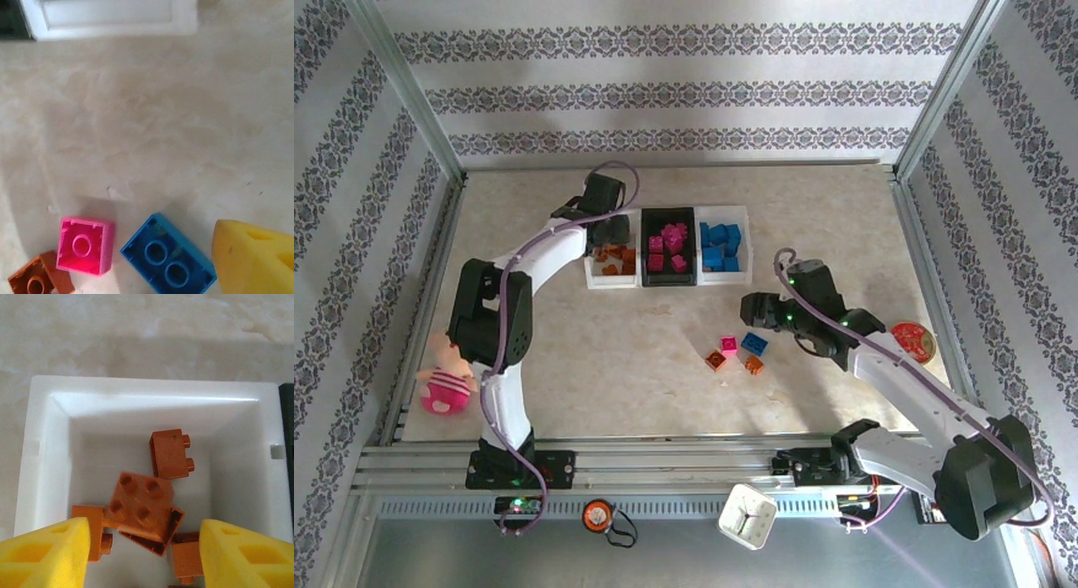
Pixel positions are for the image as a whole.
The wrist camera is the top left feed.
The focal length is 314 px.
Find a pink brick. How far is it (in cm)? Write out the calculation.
Pixel: (83, 245)
Opposite edges: (83, 273), (89, 219)
Size in the image = √((89 - 83)² + (273 - 219)²) = 54 px
Physical size ≈ 3.3 cm
Distance = focal length × physical size / size in the image = 314 × 3.3 / 54 = 19.2 cm
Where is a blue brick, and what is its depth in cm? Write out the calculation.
Pixel: (168, 257)
Opposite edges: (149, 284), (190, 241)
Size in the image = √((190 - 149)² + (284 - 241)²) = 59 px
Physical size ≈ 3.4 cm
Distance = focal length × physical size / size in the image = 314 × 3.4 / 59 = 18.1 cm
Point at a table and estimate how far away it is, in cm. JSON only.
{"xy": [167, 122], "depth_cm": 21.8}
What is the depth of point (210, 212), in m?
0.196
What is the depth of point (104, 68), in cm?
24.5
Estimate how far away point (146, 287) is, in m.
0.201
